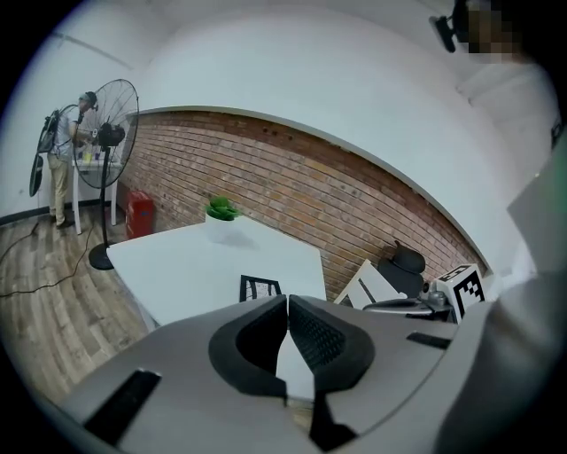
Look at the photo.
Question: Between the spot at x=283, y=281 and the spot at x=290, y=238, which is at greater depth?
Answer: spot at x=290, y=238

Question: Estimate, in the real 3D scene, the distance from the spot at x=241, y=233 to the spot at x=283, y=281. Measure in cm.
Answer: 34

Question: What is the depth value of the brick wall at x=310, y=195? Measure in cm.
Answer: 86

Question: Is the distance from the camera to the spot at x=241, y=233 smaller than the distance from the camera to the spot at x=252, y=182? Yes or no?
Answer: Yes.

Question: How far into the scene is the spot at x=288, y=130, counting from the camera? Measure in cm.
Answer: 80

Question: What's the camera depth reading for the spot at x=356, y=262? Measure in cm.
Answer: 90

